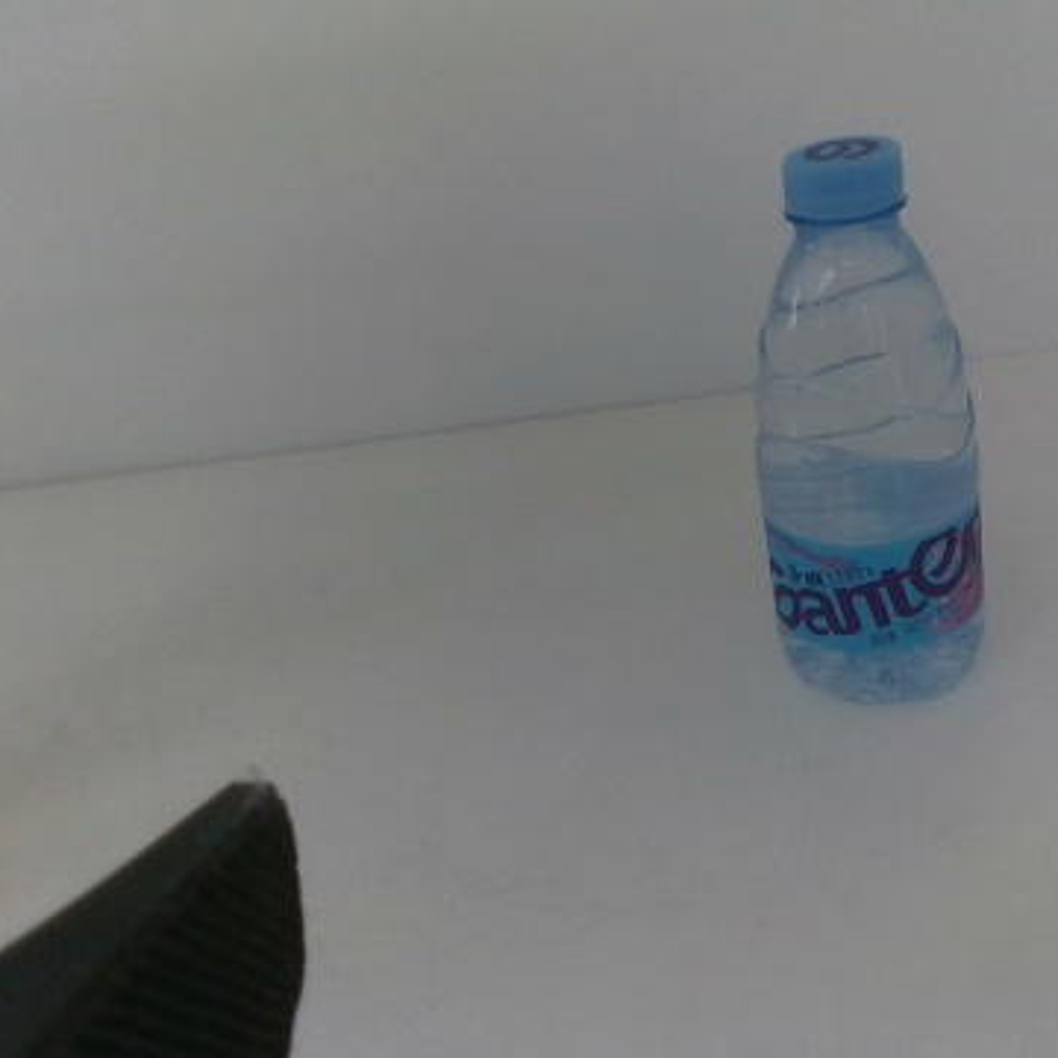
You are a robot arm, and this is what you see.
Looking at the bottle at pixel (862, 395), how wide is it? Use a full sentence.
The width across the bottle at pixel (862, 395) works out to 61 millimetres.
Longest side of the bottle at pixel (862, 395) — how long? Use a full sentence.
End to end, the bottle at pixel (862, 395) spans about 164 millimetres.
